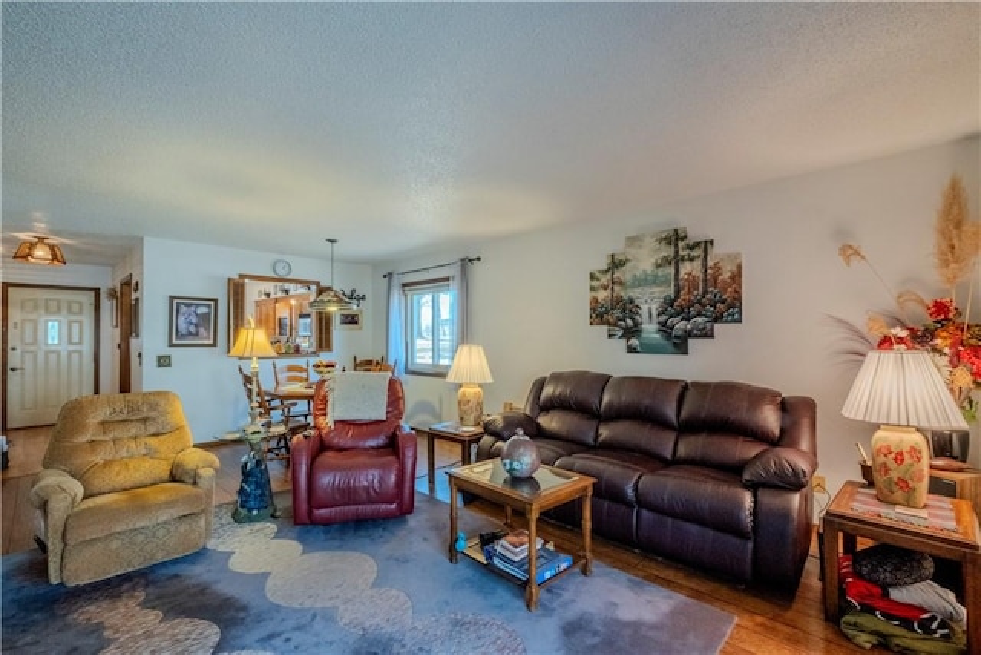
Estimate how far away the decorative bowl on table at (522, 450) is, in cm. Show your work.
Opposite edges: (520, 427), (520, 478)
Real span ~ 28.3 cm
Span in pixels = 478 - 427 = 51 px
Focal length ~ 450 px
Depth = focal length * real span / span in pixels = 450 * 28.3 / 51 = 249.7 cm
